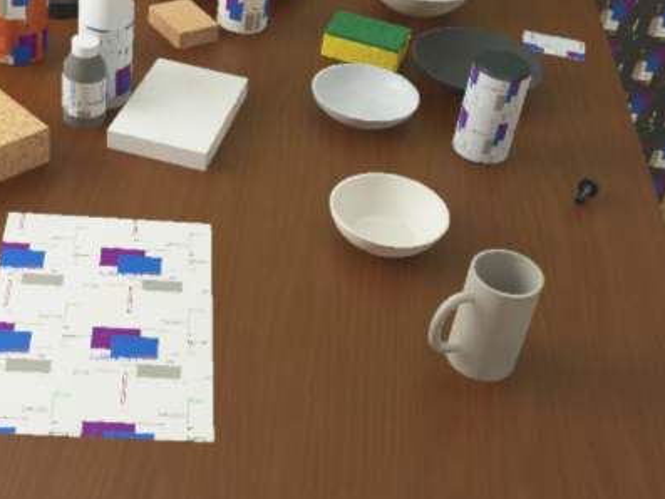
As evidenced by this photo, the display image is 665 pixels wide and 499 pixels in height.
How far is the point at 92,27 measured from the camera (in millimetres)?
1250

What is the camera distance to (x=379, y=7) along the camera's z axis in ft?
5.32

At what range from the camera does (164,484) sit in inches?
35.66

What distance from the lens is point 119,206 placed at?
1.18 metres

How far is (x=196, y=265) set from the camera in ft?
3.68

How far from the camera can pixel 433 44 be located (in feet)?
4.95

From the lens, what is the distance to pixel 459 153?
1342 mm

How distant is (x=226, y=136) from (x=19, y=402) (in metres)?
0.47

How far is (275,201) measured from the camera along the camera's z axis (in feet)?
4.01

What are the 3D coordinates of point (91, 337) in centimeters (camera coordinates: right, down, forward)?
(-22.2, 8.1, 102.0)

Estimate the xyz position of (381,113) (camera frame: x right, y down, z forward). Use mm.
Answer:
(60, -169, 1390)

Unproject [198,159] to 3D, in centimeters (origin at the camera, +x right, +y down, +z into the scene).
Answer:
(-14.9, -10.0, 123.9)

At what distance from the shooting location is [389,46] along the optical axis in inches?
57.32
